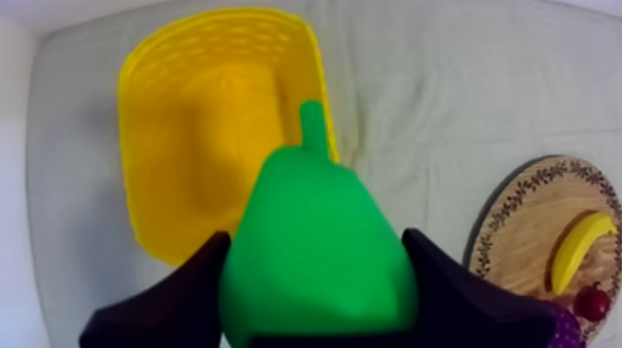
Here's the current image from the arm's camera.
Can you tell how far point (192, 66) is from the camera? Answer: About 37.8 centimetres.
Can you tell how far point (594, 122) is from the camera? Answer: About 43.5 centimetres.
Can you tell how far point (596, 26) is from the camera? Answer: About 44.8 centimetres.
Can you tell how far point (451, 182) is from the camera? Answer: About 42.1 centimetres.
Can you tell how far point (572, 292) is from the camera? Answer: About 41.6 centimetres.
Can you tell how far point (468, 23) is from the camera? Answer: About 43.6 centimetres.
